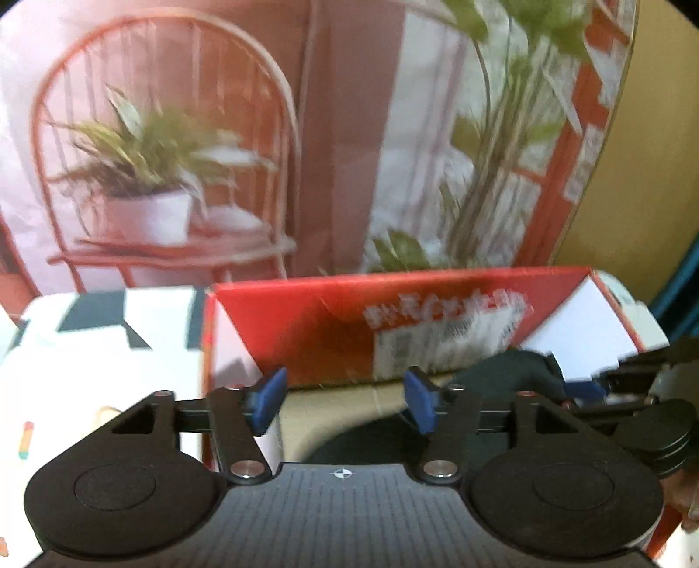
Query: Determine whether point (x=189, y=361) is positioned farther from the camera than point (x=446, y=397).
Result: Yes
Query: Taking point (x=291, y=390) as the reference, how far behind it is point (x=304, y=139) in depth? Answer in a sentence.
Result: Point (x=304, y=139) is farther by 9.9 cm.
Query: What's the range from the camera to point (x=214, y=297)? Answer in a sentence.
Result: It's roughly 16.2 cm from the lens.
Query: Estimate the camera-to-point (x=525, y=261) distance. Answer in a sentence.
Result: It's roughly 51.7 cm from the lens.
